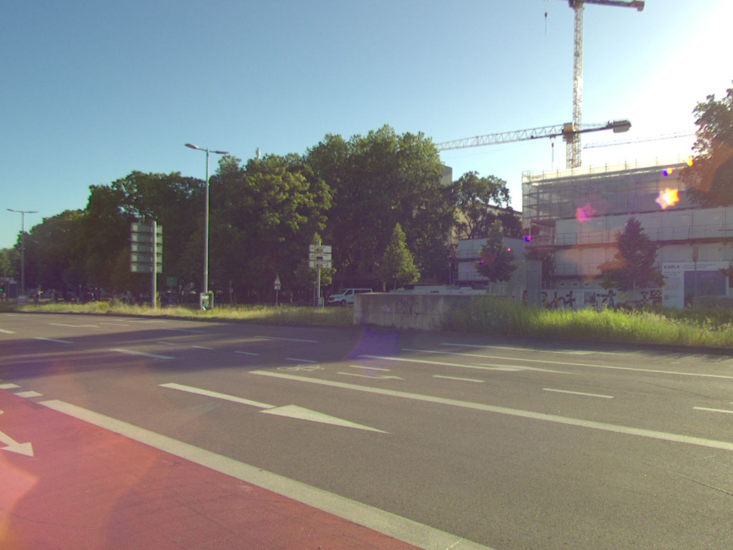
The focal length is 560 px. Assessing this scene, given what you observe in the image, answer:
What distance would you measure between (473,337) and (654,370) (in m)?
6.46

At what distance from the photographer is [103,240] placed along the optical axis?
8352 centimetres

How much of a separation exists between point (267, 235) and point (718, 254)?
4392 cm

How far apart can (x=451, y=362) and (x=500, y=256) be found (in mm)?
25130

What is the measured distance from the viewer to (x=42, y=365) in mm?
12029

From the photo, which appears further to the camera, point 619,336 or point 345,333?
point 345,333

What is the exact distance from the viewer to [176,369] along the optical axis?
10901mm

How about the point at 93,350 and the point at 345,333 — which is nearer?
the point at 93,350

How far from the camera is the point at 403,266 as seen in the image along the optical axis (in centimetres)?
4015

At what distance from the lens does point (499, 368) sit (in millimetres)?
9537

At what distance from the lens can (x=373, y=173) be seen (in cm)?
7920

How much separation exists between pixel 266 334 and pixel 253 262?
44.7 m

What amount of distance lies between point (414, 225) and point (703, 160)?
37.6m

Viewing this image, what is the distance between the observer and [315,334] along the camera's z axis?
17929 millimetres

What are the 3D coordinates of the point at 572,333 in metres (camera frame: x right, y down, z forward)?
(5.07, 1.39, 13.23)

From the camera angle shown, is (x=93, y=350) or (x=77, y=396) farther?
(x=93, y=350)

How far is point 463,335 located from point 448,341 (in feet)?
3.18

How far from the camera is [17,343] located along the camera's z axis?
17632 millimetres

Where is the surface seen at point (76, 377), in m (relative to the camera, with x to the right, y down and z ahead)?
(-5.01, 1.74, 10.23)

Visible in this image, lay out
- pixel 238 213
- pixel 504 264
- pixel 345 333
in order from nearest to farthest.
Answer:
pixel 345 333, pixel 504 264, pixel 238 213

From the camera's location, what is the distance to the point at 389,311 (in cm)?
1783

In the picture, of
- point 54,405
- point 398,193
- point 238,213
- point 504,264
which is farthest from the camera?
point 398,193

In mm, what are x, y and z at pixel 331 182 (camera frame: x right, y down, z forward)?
(-4280, -11501, 72061)
